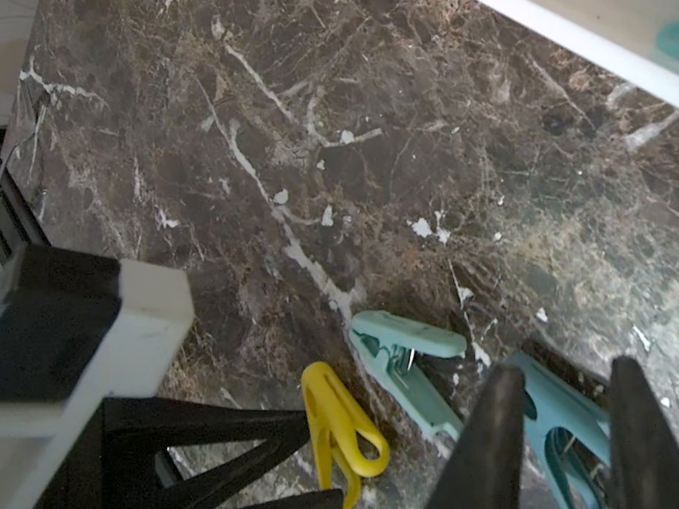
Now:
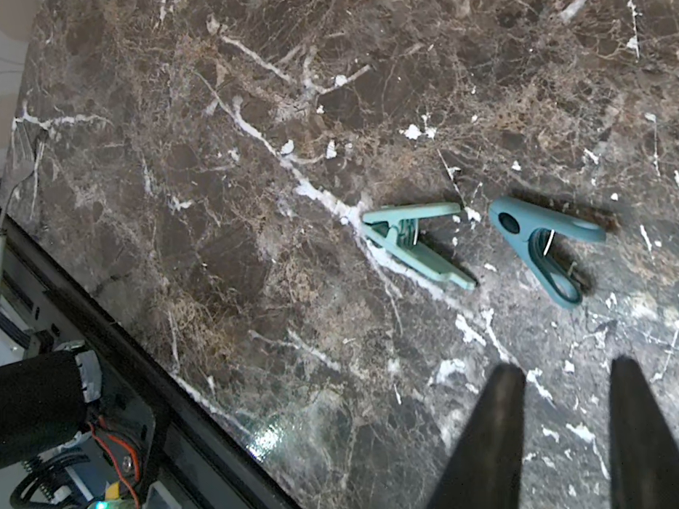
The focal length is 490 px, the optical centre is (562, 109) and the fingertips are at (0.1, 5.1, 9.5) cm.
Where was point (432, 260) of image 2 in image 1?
[426, 397]
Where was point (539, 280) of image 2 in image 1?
[550, 477]
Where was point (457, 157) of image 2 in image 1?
[471, 277]
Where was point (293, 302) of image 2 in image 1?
[269, 376]
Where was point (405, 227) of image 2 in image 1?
[398, 352]
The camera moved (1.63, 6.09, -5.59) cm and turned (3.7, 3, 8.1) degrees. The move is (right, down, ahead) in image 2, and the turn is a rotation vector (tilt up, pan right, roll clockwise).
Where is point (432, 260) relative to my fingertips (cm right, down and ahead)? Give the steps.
Match in image 1: (426, 397)
Lens distortion: small
Corrected for the turn = (426, 397) rotated by (-3.7, -3, -8.1) degrees = (438, 465)
Disparity in y = 465 − 260 = 205 px
Pixels from centre = 465 − 109 = 356 px
Depth = (focal length × move down − pixels from centre × move ahead) / disparity = (490 × 6.09 − 356 × (-5.59)) / 205 = (2984.1 − (-1990.04)) / 205 = 4974.14 / 205 = 24.3 cm
Right of the camera ≈ -6.4 cm
Down from the camera ≈ 7.0 cm
Offset = (right, down, depth) − fingertips = (-6.4, 7.0, 24.3) − (0.1, 5.1, 9.5) = (-6.5, 1.9, 14.8) cm
Between the fingers? no
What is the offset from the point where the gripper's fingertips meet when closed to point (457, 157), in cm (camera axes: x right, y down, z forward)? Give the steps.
Match in image 1: (471, 277)
Lens distortion: small
Corrected for the turn = (471, 277) rotated by (-3.7, -3, -8.1) degrees = (469, 329)
Disparity in y = 329 − 157 = 172 px
Pixels from centre = 329 − 109 = 220 px
Depth = (focal length × move down − pixels from centre × move ahead) / disparity = (490 × 6.09 − 220 × (-5.59)) / 172 = (2984.1 − (-1229.8)) / 172 = 4213.9 / 172 = 24.5 cm
Right of the camera ≈ -5.3 cm
Down from the camera ≈ 2.2 cm
Offset = (right, down, depth) − fingertips = (-5.3, 2.2, 24.5) − (0.1, 5.1, 9.5) = (-5.4, -2.9, 15.0) cm
Between the fingers? no
